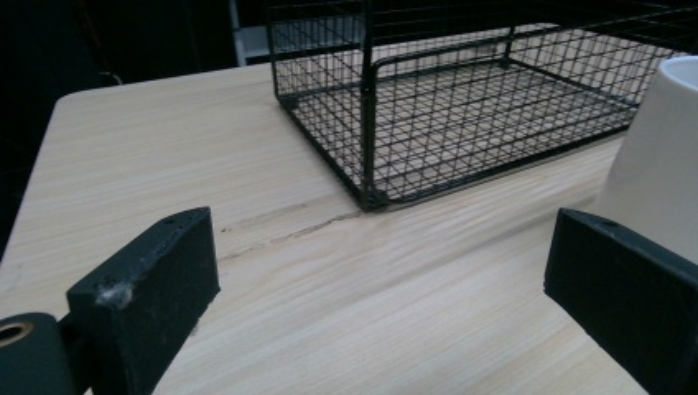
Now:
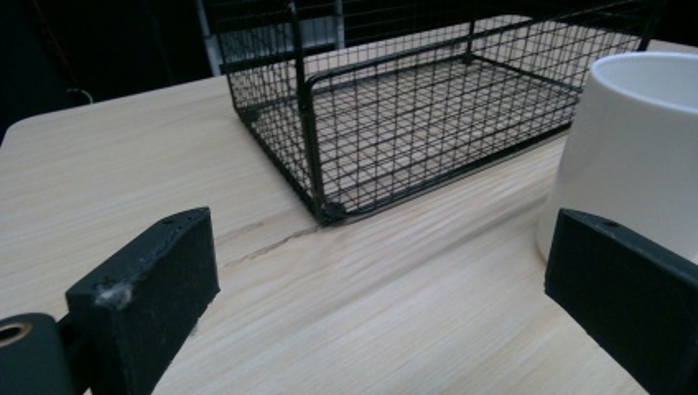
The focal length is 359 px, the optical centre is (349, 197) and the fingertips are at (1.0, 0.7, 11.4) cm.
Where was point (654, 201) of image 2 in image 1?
out of view
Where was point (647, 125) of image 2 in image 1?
out of view
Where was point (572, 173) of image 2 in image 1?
[623, 178]
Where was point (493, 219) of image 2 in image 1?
[535, 217]
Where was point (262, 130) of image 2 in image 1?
[304, 117]
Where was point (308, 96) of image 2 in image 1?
[372, 79]
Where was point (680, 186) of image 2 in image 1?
out of view
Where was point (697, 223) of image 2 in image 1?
out of view
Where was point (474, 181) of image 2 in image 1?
[515, 180]
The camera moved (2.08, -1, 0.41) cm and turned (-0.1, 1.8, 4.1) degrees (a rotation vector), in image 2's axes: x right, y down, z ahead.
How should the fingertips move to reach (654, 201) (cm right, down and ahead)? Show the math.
Same point in image 1: out of view, so can't triangulate
Depth by eye ≈ 13.9 cm
Right of the camera ≈ 12.0 cm
Down from the camera ≈ 0.1 cm
Offset = (right, down, depth) - fingertips = (12.0, 0.1, 13.9) - (1.0, 0.7, 11.4) = (11.0, -0.6, 2.5) cm
Between the fingers? no
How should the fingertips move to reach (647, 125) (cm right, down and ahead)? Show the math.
Same point in image 1: out of view, so can't triangulate
Depth by eye ≈ 12.8 cm
Right of the camera ≈ 10.8 cm
Down from the camera ≈ -2.6 cm
Offset = (right, down, depth) - fingertips = (10.8, -2.6, 12.8) - (1.0, 0.7, 11.4) = (9.8, -3.3, 1.4) cm
Between the fingers? no
